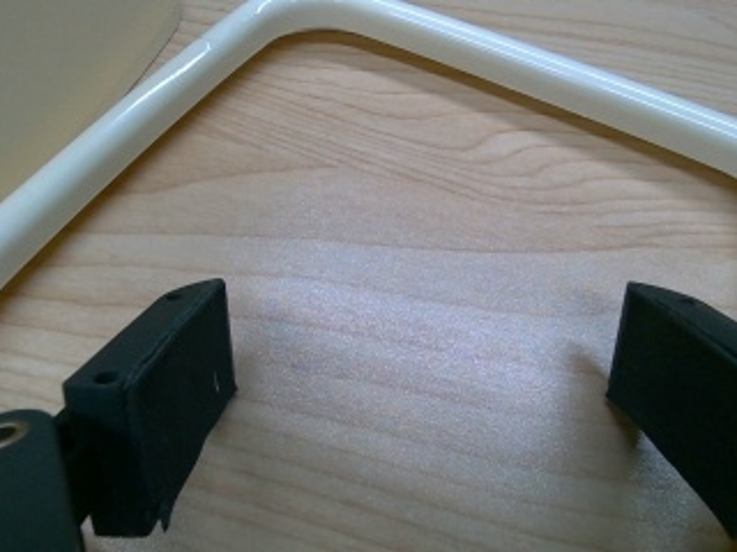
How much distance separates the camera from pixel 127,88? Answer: Approximately 144 millimeters
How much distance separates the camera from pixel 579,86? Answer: Approximately 133 millimeters
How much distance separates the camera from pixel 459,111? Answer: Approximately 139 millimeters
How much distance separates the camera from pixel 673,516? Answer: Approximately 89 millimeters
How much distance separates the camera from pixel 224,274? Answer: Approximately 115 millimeters
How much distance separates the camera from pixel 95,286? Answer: Approximately 114 millimeters
